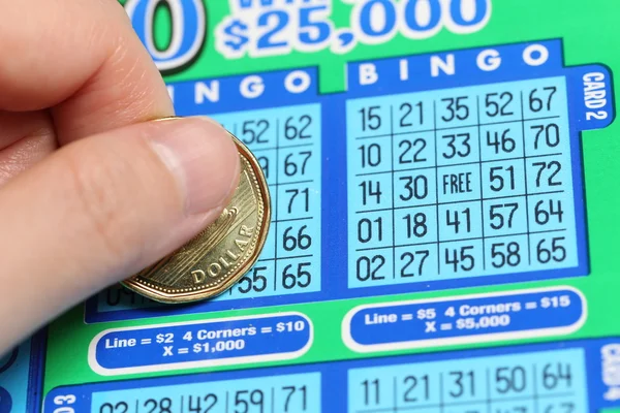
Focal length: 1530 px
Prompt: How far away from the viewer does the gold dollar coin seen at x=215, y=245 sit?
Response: 0.21 m

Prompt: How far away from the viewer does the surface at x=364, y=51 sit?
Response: 0.23 m

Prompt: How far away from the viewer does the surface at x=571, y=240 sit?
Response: 0.21 m

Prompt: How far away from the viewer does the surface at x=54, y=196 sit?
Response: 0.19 m

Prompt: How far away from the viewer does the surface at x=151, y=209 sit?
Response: 0.20 m

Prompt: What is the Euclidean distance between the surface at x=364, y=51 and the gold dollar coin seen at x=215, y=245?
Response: 0.04 m

